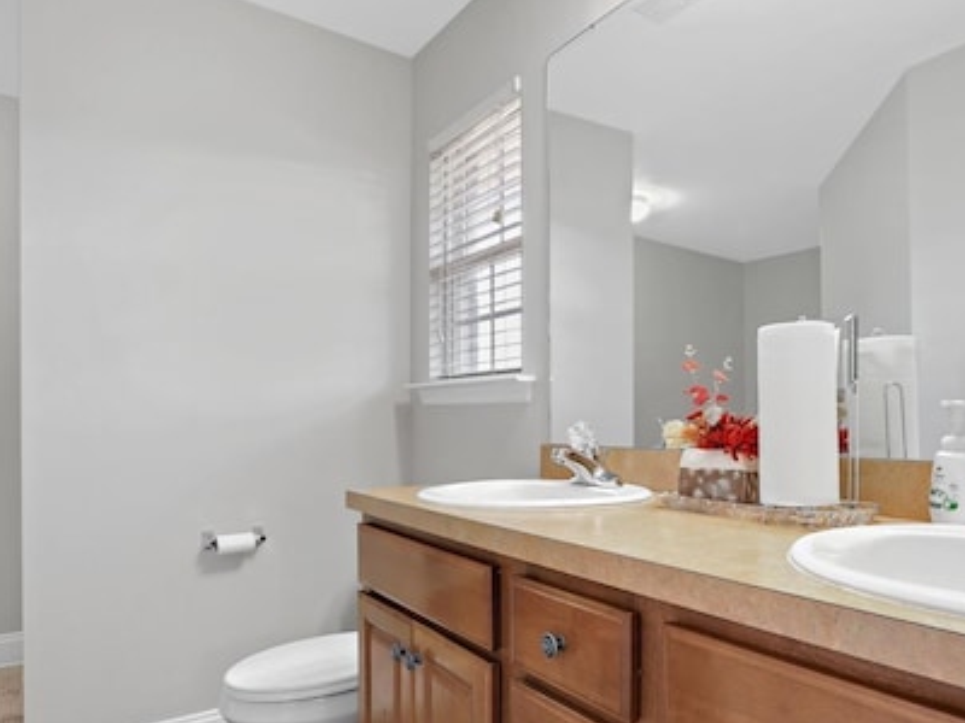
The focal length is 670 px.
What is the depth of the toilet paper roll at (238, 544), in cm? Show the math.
Endpoints: (213, 545), (265, 540)
True size ≈ 17.4 cm
Size in the image = √((265 - 213)² + (545 - 540)²) = 52 px
Distance from the camera = focal length × true size / size in the image = 670 × 17.4 / 52 = 224.2 cm
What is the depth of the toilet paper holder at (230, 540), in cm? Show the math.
Endpoints: (201, 545), (266, 539)
True size ≈ 21.9 cm
Size in the image = √((266 - 201)² + (545 - 539)²) = 65 px
Distance from the camera = focal length × true size / size in the image = 670 × 21.9 / 65 = 225.7 cm
